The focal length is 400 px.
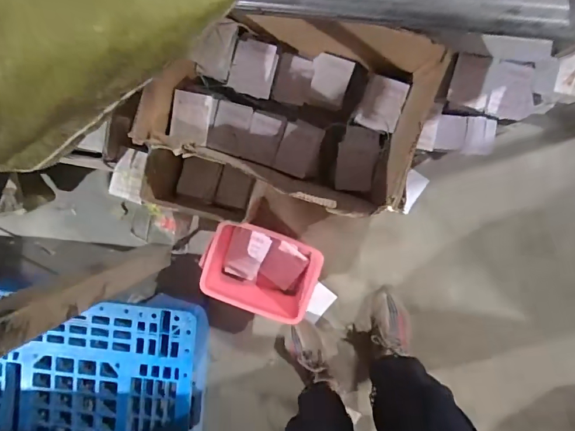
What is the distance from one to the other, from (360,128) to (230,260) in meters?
0.451

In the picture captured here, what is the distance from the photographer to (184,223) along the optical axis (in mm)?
1065

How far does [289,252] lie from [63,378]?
24.67 inches

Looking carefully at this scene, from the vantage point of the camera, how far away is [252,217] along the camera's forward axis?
1.021 meters

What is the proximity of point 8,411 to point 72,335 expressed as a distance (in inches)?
9.80

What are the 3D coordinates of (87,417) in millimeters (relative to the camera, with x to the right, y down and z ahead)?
(-486, 490, 987)

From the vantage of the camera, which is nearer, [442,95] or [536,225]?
[442,95]

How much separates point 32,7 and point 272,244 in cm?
89.7

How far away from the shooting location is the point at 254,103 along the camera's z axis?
3.308ft

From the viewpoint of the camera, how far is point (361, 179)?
0.915 meters

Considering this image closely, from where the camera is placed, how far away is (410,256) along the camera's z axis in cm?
101.4

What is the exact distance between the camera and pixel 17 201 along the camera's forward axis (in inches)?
36.11

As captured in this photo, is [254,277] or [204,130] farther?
[254,277]

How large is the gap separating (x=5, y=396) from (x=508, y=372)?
1247 mm

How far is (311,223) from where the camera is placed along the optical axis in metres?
1.048

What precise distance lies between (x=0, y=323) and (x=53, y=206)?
715 mm

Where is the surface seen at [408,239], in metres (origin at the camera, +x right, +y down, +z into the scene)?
(0.303, 0.060, 1.009)

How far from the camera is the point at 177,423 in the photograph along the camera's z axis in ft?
3.063

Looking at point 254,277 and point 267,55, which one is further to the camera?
point 254,277

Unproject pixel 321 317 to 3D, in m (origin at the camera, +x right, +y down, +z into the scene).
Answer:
(0.090, 0.268, 1.063)

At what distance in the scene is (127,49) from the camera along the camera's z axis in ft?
0.538
